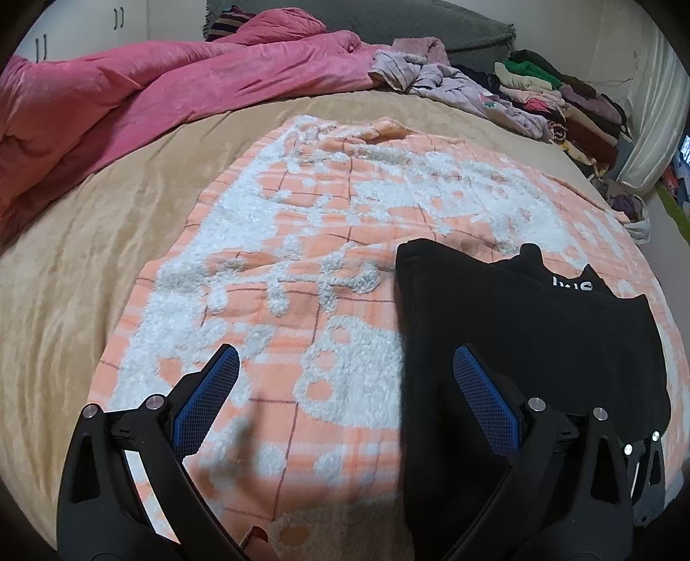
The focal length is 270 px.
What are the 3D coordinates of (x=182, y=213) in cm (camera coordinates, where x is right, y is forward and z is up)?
(-17.0, 23.6, 6.5)

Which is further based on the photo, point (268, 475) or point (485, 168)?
point (485, 168)

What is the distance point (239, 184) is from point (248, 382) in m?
0.212

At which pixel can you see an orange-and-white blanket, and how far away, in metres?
(302,268), 0.189 metres

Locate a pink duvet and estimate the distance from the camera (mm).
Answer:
[151, 95], 361 mm

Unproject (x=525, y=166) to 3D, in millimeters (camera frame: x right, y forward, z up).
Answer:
(400, 449, 239)

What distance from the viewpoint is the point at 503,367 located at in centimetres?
13.9

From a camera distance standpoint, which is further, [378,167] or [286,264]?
[378,167]

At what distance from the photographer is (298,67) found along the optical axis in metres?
0.507

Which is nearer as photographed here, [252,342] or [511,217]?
[252,342]

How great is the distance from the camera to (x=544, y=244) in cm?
27.1

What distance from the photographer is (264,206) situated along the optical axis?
248 mm

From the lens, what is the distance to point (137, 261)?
19.1 centimetres

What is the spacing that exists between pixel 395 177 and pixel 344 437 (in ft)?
0.902

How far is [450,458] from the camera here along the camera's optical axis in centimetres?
10.8

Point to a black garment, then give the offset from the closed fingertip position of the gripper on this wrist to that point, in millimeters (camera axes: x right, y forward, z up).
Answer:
[531, 345], offset (135, 22, -16)

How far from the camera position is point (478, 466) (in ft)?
0.337

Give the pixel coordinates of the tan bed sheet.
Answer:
(65, 281)

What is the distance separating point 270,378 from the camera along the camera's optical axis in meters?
0.149

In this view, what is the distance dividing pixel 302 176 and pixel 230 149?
152 millimetres

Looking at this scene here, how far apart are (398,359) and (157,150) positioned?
0.495 metres
